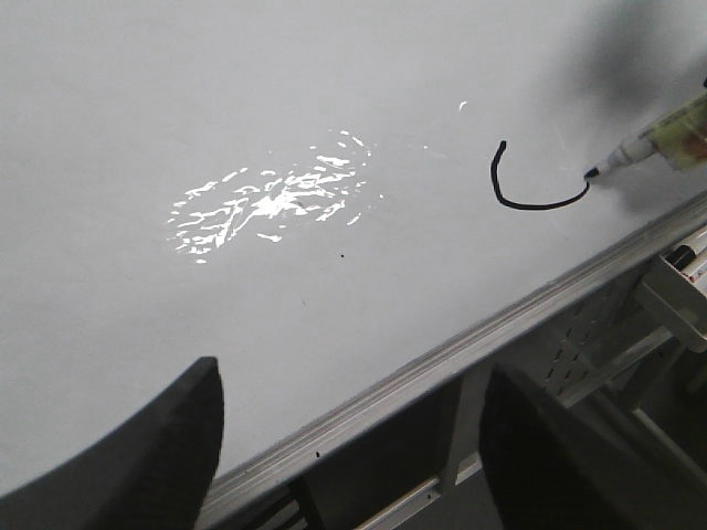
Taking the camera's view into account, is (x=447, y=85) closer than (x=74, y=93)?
No

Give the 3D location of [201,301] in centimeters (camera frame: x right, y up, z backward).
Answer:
(-7.0, -2.7, -25.0)

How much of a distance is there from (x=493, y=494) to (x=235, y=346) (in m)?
0.17

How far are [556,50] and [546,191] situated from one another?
7.6cm

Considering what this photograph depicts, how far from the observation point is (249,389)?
26.1cm

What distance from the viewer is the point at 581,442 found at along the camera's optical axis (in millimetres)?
83

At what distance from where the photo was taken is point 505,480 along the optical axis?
101 mm

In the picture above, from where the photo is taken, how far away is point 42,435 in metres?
0.23

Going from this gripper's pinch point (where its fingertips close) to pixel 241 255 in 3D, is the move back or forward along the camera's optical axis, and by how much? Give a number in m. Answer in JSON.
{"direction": "forward", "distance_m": 0.139}

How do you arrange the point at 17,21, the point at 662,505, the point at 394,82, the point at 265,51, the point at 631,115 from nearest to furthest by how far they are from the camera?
the point at 662,505, the point at 17,21, the point at 265,51, the point at 394,82, the point at 631,115

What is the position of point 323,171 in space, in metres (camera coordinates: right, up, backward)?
(-0.015, 0.035, -0.267)

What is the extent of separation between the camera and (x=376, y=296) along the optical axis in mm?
280

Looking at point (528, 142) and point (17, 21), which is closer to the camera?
point (17, 21)

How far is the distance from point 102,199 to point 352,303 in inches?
4.92

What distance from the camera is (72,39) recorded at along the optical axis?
0.22 meters

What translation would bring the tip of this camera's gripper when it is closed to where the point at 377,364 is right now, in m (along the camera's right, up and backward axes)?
(0.012, -0.030, -0.166)

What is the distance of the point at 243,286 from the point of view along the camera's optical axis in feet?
0.84

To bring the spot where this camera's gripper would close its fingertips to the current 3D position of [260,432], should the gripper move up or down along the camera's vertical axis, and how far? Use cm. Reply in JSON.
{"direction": "down", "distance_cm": 5.8}

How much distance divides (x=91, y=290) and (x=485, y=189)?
0.20 m

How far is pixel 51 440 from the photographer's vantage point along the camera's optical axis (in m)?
0.23

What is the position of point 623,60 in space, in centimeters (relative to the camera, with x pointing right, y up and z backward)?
(15.1, 10.2, -30.8)

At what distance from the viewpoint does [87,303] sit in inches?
9.13

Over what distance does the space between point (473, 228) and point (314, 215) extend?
0.09 metres

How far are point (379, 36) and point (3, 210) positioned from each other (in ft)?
0.60

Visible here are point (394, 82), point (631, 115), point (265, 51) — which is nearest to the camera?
point (265, 51)

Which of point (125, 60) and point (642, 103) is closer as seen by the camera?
point (125, 60)

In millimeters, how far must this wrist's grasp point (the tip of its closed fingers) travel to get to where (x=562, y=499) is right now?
49
